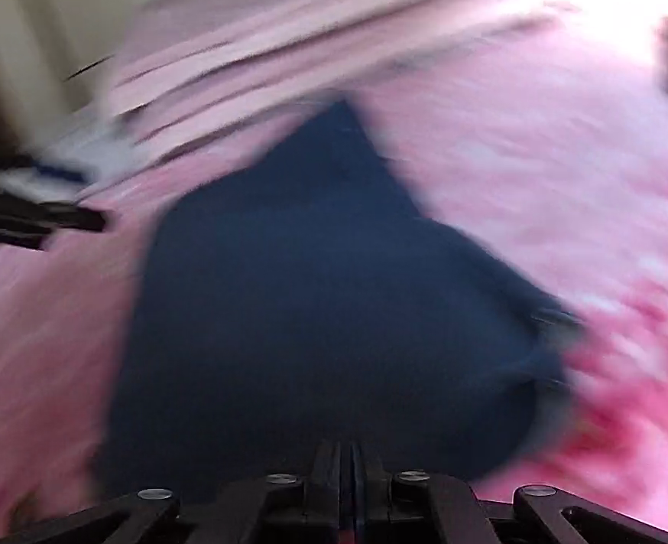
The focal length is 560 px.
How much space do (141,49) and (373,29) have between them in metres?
0.383

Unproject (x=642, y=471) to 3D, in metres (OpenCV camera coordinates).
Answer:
(0.122, 0.076, 0.191)

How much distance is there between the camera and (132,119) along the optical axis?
89.5 cm

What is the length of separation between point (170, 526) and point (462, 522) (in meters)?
0.044

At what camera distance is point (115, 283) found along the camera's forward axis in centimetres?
54.0

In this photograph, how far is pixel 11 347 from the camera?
1.639ft

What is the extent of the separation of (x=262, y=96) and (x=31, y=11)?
164.8 centimetres

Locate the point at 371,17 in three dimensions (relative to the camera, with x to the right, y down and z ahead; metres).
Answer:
(0.060, -0.404, 0.843)

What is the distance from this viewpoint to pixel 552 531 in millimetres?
71

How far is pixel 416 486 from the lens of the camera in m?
0.092

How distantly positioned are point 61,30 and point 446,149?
2.058 metres

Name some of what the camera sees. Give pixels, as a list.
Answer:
- navy garment (306, 311)

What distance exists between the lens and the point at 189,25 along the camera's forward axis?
2.883ft

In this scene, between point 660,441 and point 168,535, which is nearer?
point 168,535

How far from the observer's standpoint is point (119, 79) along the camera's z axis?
2.834 feet

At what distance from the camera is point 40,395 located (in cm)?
39.3
